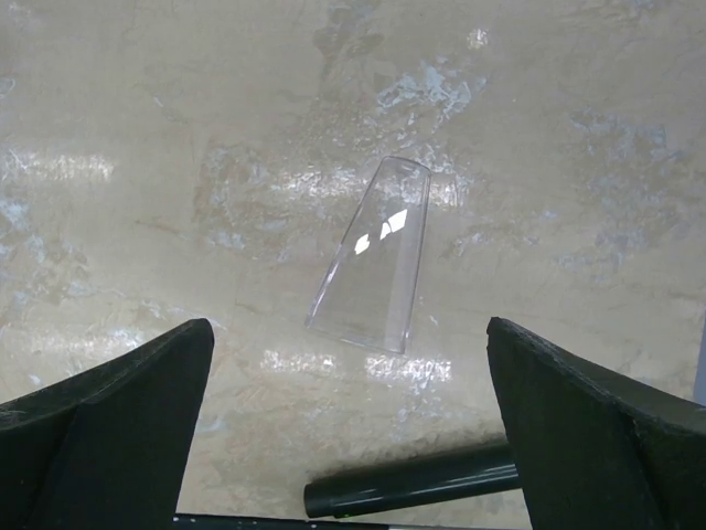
The camera sees the dark tube at pixel (413, 488) at a depth of 0.353 m.
Between the point at (257, 465) and the point at (68, 454), the one that lies farther from the camera is the point at (257, 465).
From the viewpoint of this photo, the point at (634, 200) is 0.355 m away.
The camera is separated from the point at (295, 251) by 0.360 m.
